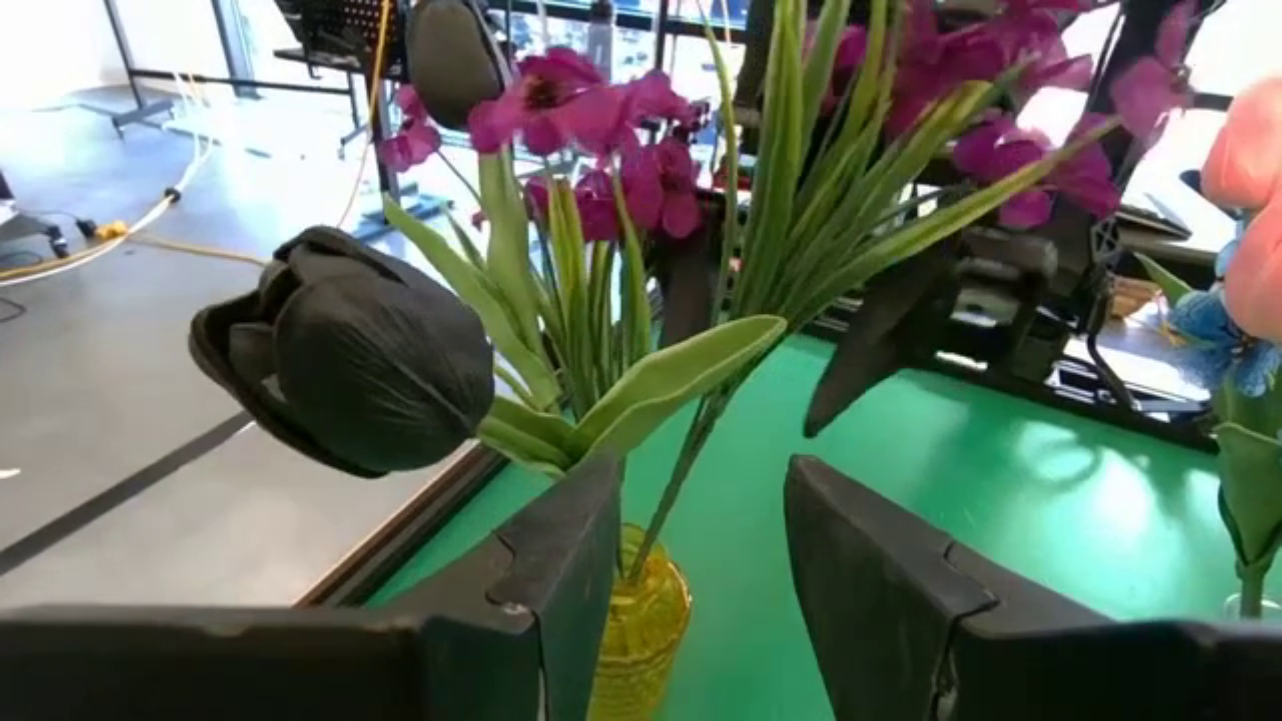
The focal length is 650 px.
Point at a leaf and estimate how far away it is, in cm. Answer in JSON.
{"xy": [684, 369], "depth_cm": 15.5}
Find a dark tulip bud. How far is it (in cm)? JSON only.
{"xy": [349, 353], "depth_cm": 9.8}
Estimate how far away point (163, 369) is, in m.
2.04
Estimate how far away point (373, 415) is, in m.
0.10
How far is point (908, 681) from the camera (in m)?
0.07
